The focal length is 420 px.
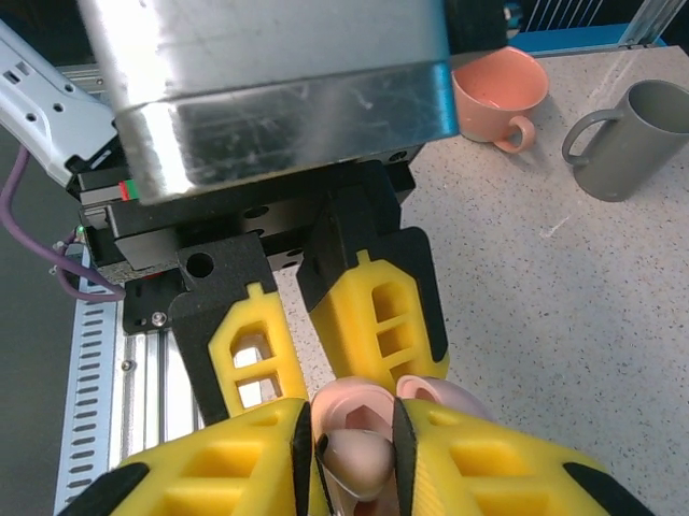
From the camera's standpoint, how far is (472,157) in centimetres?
53.4

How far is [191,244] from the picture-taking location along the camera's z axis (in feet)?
0.356

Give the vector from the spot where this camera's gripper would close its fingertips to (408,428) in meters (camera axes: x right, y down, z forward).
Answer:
(0.010, -0.005, -0.018)

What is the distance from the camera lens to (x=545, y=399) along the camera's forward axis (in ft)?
1.290

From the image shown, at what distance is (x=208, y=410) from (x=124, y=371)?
0.346m

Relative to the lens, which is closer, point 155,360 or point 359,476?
point 359,476

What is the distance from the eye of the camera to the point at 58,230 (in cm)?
46.3

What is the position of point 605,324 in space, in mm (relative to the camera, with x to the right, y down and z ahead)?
(268, 64, 432)

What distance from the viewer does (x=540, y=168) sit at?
0.529m

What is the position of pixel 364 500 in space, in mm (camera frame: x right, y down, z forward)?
(4, 54, 94)

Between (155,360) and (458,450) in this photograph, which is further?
(155,360)

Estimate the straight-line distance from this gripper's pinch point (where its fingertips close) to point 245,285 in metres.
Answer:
0.039

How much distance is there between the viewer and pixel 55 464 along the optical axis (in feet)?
1.157

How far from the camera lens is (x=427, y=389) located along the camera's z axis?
96 millimetres

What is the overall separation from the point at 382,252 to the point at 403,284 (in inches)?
0.42

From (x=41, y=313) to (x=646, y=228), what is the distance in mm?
669

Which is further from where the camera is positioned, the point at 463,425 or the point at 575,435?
the point at 575,435

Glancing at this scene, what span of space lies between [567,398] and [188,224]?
0.408m

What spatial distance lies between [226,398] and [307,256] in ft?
0.187

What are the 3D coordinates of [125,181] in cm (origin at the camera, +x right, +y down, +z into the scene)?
(-5.2, -1.9, 9.9)

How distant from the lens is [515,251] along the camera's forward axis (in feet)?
1.542

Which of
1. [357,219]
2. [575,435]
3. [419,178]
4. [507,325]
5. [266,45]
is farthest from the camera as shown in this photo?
[419,178]

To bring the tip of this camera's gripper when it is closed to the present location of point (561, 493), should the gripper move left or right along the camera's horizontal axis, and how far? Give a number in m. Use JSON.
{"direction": "right", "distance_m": 0.027}

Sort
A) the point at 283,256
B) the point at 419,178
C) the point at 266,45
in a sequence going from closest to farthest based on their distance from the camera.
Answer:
the point at 266,45
the point at 283,256
the point at 419,178

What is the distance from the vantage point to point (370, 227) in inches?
4.38

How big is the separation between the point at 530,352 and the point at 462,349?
0.068m

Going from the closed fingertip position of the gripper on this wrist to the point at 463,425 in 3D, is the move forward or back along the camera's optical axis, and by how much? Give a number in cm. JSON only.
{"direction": "back", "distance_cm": 1.9}
